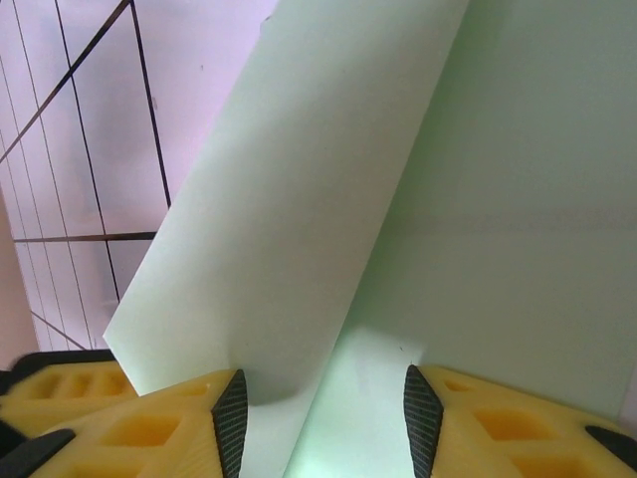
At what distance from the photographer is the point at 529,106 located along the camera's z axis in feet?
0.219

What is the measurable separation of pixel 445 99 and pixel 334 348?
0.072 meters

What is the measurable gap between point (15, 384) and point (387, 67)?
0.506 feet

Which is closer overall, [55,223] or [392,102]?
[392,102]

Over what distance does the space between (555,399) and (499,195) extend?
0.040 meters

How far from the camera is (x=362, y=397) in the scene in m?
0.109

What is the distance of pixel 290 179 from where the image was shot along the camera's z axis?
9.0 centimetres

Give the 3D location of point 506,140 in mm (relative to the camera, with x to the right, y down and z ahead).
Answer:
(34, -18, 70)

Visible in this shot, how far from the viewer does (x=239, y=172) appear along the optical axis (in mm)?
96

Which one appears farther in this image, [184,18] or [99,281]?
[99,281]

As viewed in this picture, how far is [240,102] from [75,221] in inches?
9.89

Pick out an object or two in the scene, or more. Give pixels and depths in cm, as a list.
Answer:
- paper (478, 199): 7.6 cm

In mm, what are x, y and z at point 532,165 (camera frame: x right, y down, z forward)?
(38, -14, 68)

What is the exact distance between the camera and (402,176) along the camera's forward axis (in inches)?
3.43

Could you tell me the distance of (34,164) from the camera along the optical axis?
0.351 metres

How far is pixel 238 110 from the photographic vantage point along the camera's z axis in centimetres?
9.7

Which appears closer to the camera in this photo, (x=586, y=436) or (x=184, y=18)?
(x=586, y=436)

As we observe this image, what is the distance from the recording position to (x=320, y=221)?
8.8 centimetres
